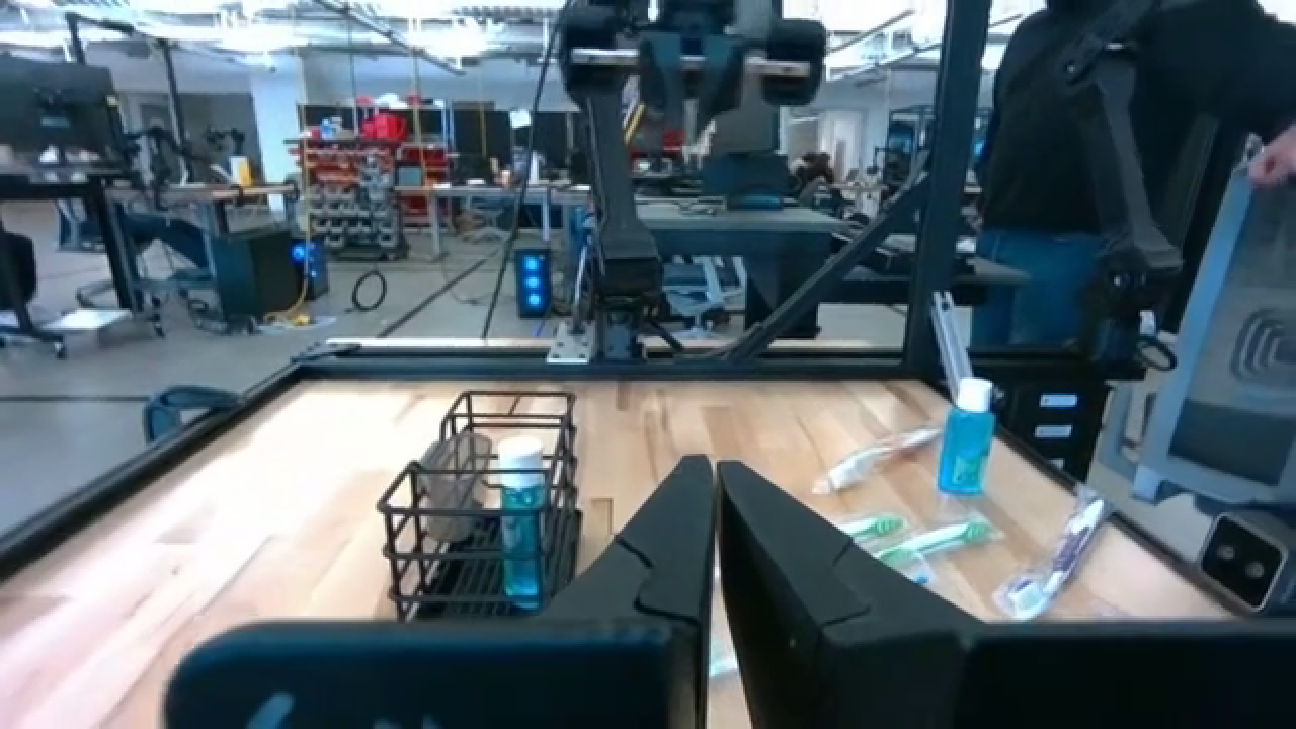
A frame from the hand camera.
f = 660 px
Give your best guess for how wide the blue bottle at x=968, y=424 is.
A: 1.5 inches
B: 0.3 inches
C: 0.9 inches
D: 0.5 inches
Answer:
A: 1.5 inches
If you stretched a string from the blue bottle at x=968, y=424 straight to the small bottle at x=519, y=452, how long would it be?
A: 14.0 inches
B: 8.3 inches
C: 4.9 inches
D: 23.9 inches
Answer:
A: 14.0 inches
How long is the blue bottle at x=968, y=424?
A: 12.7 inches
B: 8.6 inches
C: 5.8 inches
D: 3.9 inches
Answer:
D: 3.9 inches
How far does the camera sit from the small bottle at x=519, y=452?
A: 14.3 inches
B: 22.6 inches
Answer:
A: 14.3 inches
